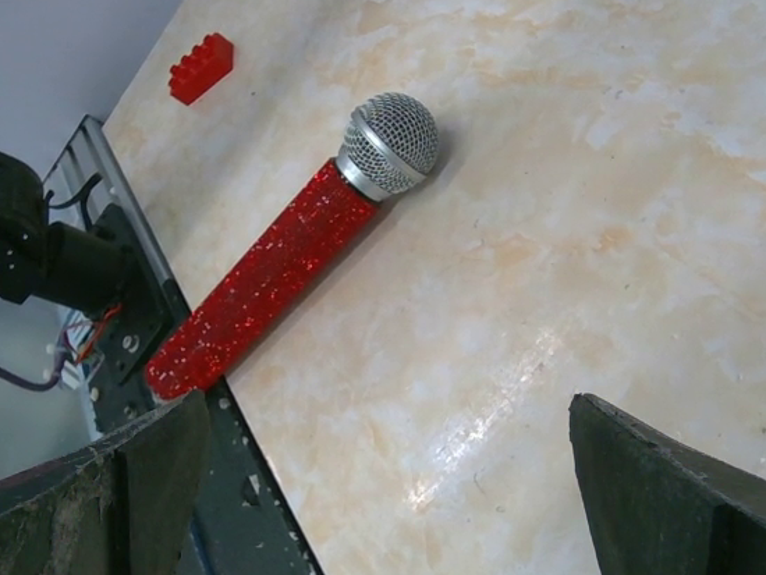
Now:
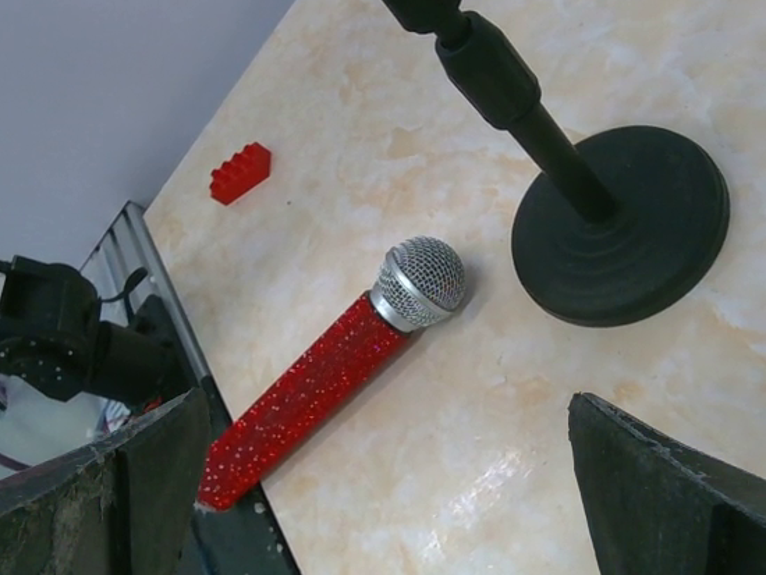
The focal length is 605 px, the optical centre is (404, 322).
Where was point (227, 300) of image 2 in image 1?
[189, 200]
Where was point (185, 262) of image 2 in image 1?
[146, 168]
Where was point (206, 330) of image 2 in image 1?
[168, 233]
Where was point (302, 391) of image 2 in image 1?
[266, 277]
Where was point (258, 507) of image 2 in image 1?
[223, 402]
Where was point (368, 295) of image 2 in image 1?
[334, 161]
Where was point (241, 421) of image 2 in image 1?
[200, 312]
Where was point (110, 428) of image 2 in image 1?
[71, 341]
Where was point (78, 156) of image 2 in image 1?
[28, 62]
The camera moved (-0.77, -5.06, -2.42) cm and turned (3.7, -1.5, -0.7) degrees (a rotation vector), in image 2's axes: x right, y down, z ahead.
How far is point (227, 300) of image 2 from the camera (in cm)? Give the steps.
Same point in image 1: (189, 200)
Lens distortion: small
Without the rotation = (189, 200) rotated by (-3.7, 1.5, 0.7) degrees = (210, 239)
Parallax in y = 239 − 300 = -61 px
Pixels from centre = 239 − 322 = -83 px
Depth = (focal length × move down − pixels from centre × move ahead) ÷ parallax = (605 × (-5.06) − (-83) × (-2.42)) ÷ (-61) = (-3061.3 − 200.86) ÷ (-61) = -3262.16 ÷ (-61) = 53.5 cm
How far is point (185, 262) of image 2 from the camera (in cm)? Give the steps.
Same point in image 1: (146, 168)
Lens distortion: small
Without the rotation = (146, 168) rotated by (-3.7, 1.5, 0.7) degrees = (170, 207)
Parallax in y = 207 − 262 = -55 px
Pixels from centre = 207 − 322 = -115 px
Depth = (focal length × move down − pixels from centre × move ahead) ÷ parallax = (605 × (-5.06) − (-115) × (-2.42)) ÷ (-55) = (-3061.3 − 278.3) ÷ (-55) = -3339.6 ÷ (-55) = 60.7 cm
